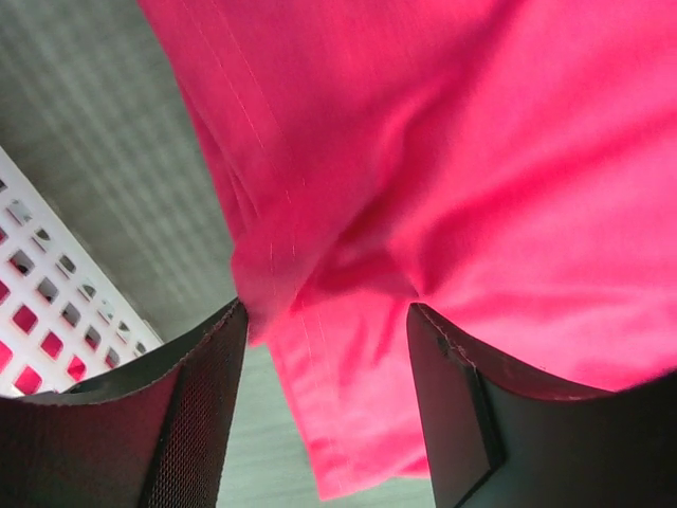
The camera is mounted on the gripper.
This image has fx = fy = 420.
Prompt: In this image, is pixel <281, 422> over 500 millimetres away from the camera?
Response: no

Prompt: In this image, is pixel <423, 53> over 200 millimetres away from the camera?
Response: no

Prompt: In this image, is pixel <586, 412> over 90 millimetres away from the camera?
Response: no

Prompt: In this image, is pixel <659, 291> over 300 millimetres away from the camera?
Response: no

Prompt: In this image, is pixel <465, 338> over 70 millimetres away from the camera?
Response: yes

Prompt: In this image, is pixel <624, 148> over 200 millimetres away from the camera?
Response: no

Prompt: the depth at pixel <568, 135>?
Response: approx. 124 millimetres

